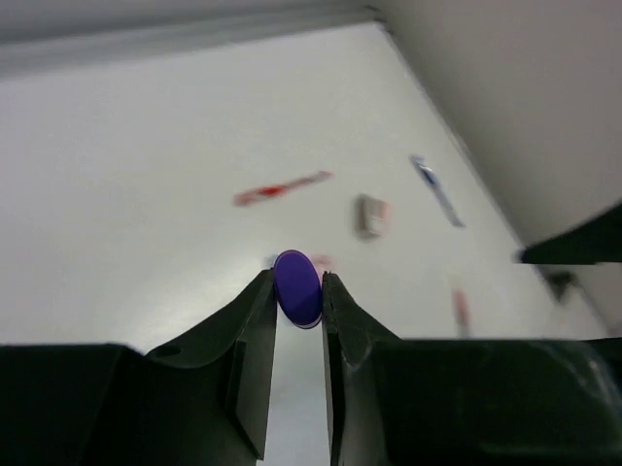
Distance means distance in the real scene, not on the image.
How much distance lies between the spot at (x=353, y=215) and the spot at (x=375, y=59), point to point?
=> Approximately 35.0 centimeters.
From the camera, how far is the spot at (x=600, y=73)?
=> Approximately 65.0 centimeters.
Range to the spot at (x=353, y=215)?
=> Approximately 55.2 centimeters.
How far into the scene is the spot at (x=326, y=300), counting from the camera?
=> Approximately 11.8 centimeters.
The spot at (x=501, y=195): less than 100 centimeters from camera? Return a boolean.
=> True
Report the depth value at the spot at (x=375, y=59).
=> Approximately 71.7 centimeters.
